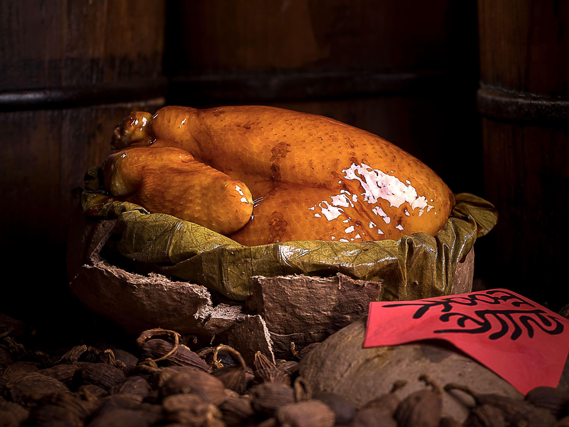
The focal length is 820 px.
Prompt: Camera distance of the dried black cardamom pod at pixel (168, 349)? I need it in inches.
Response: Along the camera's viewing axis, the dried black cardamom pod at pixel (168, 349) is 18.5 inches out.

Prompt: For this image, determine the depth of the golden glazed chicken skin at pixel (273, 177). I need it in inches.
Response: The distance between the lens and the golden glazed chicken skin at pixel (273, 177) is 21.1 inches.

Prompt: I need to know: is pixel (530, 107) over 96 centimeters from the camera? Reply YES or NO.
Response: NO.

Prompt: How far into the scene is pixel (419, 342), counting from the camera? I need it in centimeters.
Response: The range from the camera to pixel (419, 342) is 44.5 centimeters.

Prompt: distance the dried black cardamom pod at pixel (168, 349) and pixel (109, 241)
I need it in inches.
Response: The vector from the dried black cardamom pod at pixel (168, 349) to pixel (109, 241) has a length of 3.6 inches.

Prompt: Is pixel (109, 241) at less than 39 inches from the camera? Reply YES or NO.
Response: YES.

